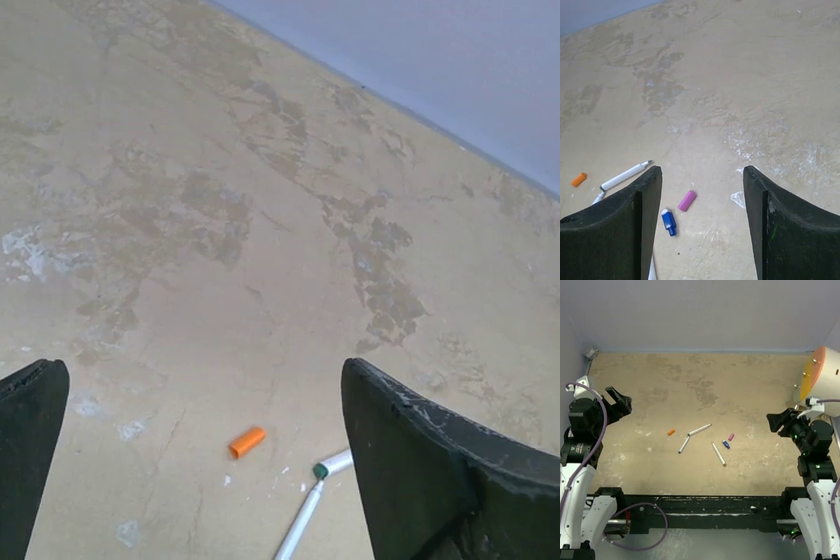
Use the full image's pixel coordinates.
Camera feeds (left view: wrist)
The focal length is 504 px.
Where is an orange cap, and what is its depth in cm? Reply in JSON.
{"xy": [247, 442], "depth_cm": 40.2}
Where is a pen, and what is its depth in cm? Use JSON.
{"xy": [305, 519], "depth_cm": 40.6}
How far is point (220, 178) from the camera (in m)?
0.481
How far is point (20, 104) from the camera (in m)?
0.410
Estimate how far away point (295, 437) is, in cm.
43.3
